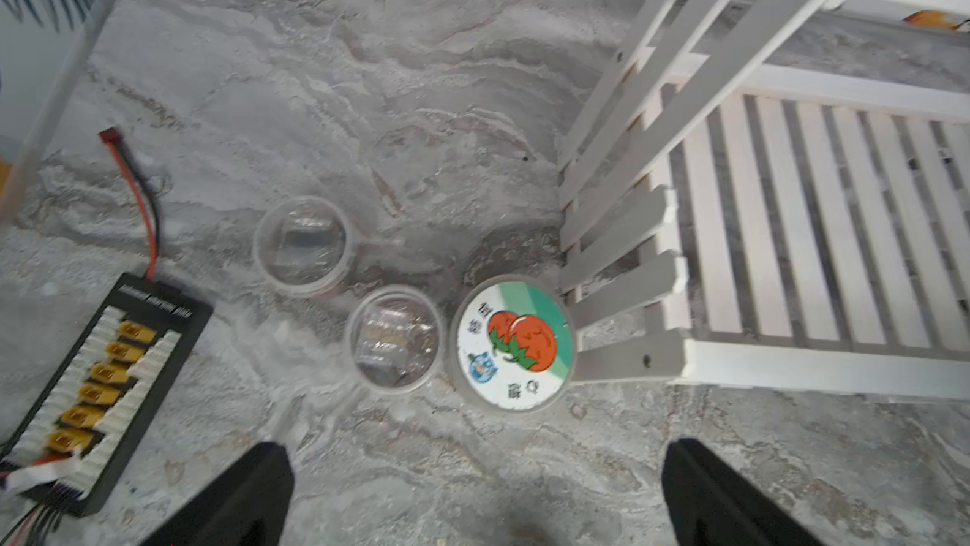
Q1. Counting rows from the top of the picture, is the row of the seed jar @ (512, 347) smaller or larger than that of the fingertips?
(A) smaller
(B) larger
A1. (A)

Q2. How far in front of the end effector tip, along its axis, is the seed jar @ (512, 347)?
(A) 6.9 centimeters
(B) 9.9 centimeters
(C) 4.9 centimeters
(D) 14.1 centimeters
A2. (D)

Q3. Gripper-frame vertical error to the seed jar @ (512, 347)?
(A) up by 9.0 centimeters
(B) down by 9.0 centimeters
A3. (B)

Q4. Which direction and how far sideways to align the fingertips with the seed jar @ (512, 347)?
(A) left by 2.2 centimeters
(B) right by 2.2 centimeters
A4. (B)

